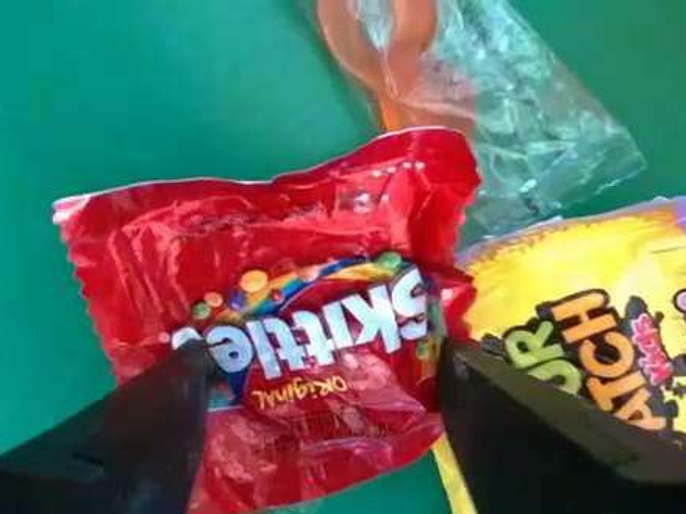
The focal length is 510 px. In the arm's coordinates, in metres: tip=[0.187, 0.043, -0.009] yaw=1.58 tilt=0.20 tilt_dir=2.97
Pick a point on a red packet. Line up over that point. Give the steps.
Red packet: pixel (294, 336)
Where the gripper would land: (326, 364)
Offset right in the picture ≈ -0.008 m
Offset up in the picture ≈ 0.010 m
Picture right, in the arm's axes = (cos(yaw), sin(yaw)) = (cos(1.58), sin(1.58)) = (-0.009, 1.000)
Picture up, in the arm's axes = (-sin(yaw), cos(yaw)) = (-1.000, -0.009)
Move = offset right × picture right + offset up × picture up = -0.008 × (-0.009, 1.000) + 0.010 × (-1.000, -0.009) = (-0.010, -0.008) m
Goal = tip + move = (0.187, 0.043) + (-0.010, -0.008) = (0.177, 0.035) m
Distance to move = √((-0.010)² + (-0.008)²) = 0.013 m
Lined up before the move (within 0.02 m)? 0.013 < 0.02, so yes
